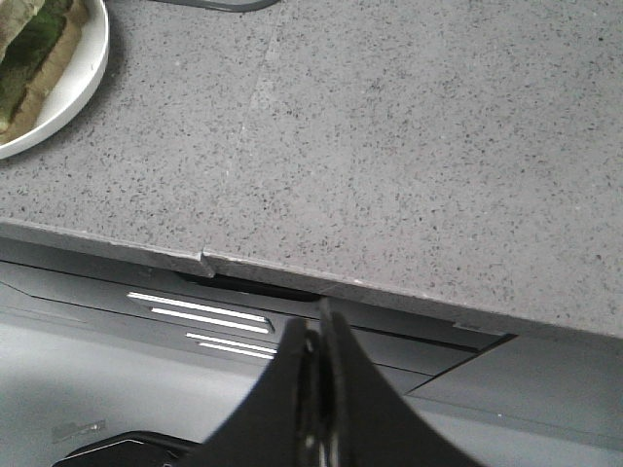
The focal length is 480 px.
Relative to the camera, point (530, 208) is deeper than point (432, 445) by 23.1cm.
Measured in 3D, the distance from point (432, 445) to point (556, 312) is 24.0cm.
The camera is separated from point (220, 160) by 31.8cm.
From the lens, point (58, 89) is about 34.3cm away.
